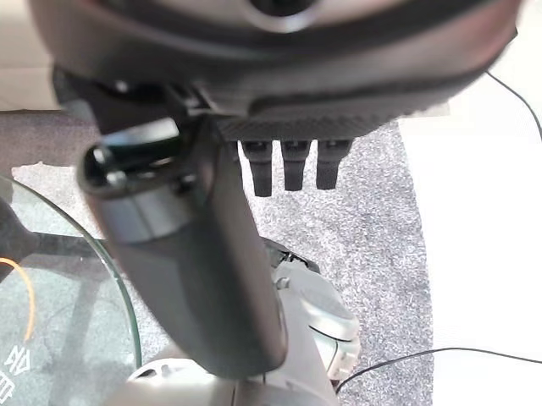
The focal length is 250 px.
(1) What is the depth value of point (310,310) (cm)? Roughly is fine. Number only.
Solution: 27
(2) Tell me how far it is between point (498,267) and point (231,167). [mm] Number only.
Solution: 724
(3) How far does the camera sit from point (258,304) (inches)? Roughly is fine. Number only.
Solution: 3
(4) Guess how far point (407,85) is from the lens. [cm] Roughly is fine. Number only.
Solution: 5
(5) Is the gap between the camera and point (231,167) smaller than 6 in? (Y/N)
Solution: Y
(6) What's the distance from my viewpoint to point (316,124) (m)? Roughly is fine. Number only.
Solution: 0.08
